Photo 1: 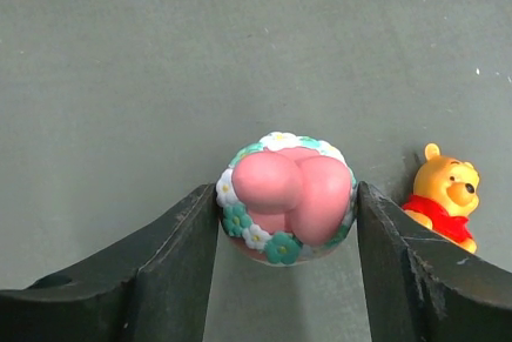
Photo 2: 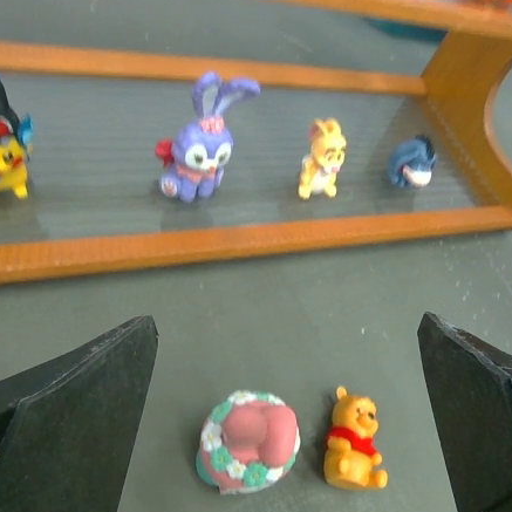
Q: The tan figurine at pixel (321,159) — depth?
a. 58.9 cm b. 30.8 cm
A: b
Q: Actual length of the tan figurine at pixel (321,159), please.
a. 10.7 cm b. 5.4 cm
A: b
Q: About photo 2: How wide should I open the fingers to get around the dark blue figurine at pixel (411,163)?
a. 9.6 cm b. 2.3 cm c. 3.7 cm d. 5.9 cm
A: c
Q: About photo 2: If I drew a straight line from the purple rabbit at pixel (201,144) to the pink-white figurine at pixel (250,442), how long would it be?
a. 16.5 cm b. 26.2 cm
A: a
